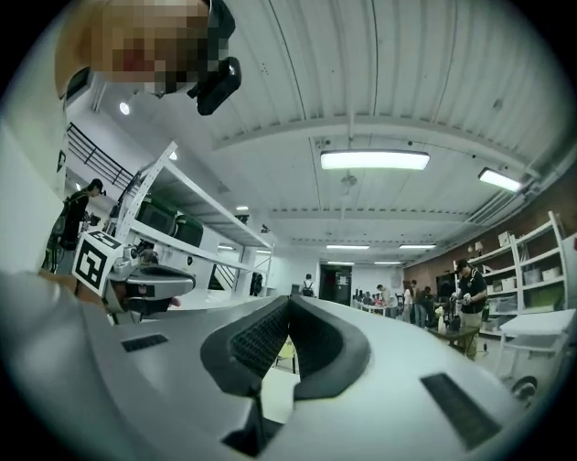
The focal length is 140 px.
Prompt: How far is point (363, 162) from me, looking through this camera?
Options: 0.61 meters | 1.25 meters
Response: 1.25 meters

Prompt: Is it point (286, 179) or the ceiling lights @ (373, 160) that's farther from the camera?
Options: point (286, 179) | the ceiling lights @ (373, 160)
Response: point (286, 179)

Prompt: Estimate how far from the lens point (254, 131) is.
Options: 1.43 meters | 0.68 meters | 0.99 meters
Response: 1.43 meters

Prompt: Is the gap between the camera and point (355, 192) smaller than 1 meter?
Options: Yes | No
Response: No

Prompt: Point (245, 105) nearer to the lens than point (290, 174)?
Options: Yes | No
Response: Yes

